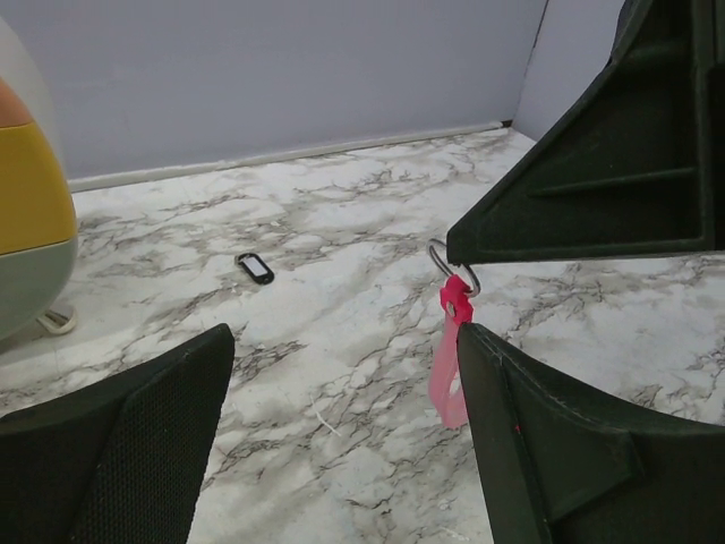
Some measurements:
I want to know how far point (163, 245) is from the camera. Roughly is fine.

Approx. 46 centimetres.

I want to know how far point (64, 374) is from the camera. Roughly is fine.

Approx. 33 centimetres.

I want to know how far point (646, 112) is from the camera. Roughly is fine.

Approx. 14 centimetres.

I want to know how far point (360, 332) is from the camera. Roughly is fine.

Approx. 39 centimetres.

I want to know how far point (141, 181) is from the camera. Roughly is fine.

Approx. 57 centimetres.

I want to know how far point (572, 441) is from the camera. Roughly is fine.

Approx. 7 centimetres.

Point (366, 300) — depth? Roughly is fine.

Approx. 43 centimetres.

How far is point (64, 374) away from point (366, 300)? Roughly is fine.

Approx. 25 centimetres.

